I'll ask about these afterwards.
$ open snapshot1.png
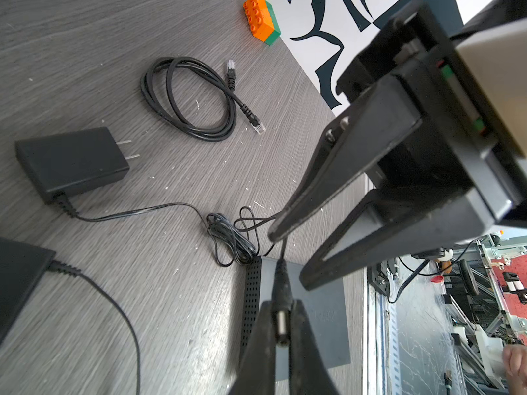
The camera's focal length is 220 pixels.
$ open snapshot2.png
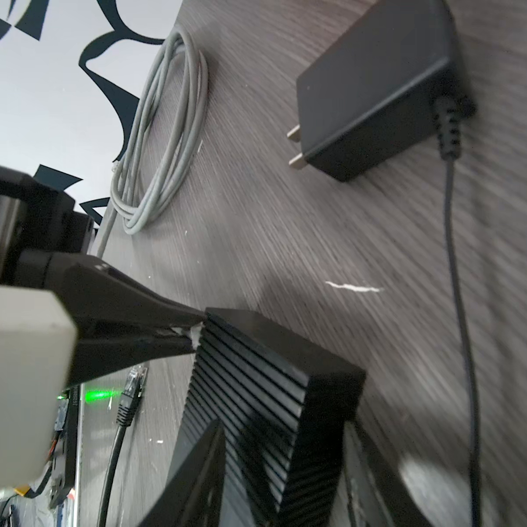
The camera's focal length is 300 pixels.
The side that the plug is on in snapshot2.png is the right.
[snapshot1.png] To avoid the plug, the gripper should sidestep right.
